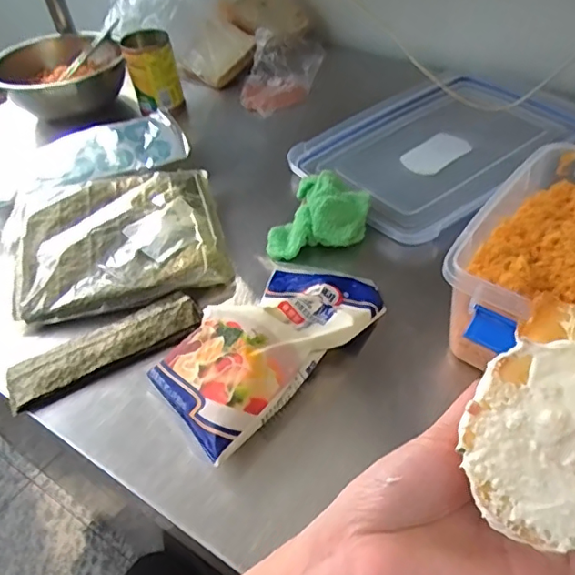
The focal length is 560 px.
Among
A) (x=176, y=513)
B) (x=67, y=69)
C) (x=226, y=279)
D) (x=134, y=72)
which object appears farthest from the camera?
(x=67, y=69)

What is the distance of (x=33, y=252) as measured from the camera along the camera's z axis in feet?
2.149

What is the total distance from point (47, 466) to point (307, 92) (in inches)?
44.68

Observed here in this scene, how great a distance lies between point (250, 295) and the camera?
1.987ft

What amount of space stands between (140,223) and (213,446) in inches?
12.48

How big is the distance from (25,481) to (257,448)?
1.167 metres

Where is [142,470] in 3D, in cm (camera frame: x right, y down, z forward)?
(-12.4, 15.7, 47.4)

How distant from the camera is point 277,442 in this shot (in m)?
0.502

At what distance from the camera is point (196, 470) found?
1.538 ft

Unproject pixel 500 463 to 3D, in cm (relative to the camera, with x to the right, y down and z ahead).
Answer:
(8.4, 6.9, 21.2)

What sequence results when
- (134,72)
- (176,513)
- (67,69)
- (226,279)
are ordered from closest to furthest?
1. (176,513)
2. (226,279)
3. (134,72)
4. (67,69)

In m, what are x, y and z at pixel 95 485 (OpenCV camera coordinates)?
(-0.490, 0.507, 1.416)

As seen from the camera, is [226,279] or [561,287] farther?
[226,279]

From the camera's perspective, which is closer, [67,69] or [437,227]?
[437,227]

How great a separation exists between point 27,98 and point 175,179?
41.1 centimetres

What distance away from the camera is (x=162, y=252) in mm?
628

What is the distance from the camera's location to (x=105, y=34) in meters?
0.994

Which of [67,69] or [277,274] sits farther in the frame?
[67,69]

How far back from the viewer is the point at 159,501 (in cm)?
44.5

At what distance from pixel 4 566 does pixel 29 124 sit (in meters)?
0.985

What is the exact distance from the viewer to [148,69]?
2.890 feet

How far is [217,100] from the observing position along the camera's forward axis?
984 mm

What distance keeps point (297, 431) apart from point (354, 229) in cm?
24.4
